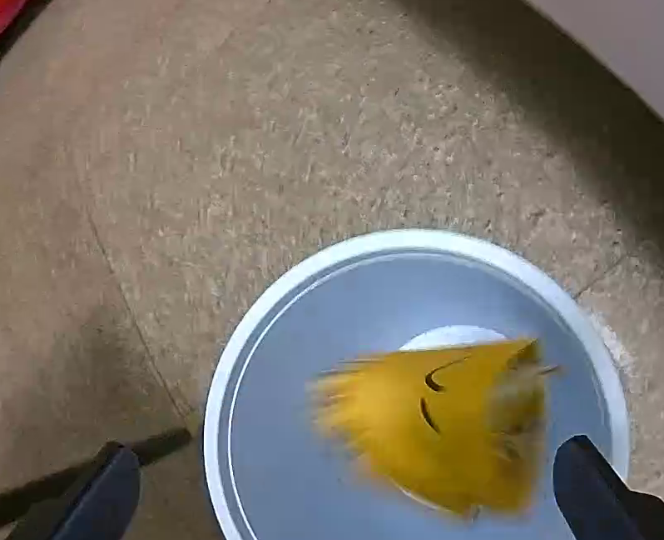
### Tell me the distance from the camera to the spot at (535,159). (in cm) Roughly is fine. Digits only.
52

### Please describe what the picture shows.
The picture shows a blurred yellow item with dark curved markings in or above a round, pale grey-blue container on a mottled beige-brown floor, with dark gripper fingers at the lower edges.

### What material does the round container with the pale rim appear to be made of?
The round container appears to be made of plastic.

### What depth would a depth sensor at the camera report for the spot at (310,118), in cm? Roughly is fine. Digits only.
64

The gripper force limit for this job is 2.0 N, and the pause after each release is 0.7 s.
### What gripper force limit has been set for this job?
The gripper force limit has been set to 2.0 N.

### The spot at (621,450) is how far from the camera, in cm? Roughly is fine. Digits only.
23

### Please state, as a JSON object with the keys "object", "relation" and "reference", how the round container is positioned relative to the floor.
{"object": "round container", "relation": "on", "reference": "floor"}

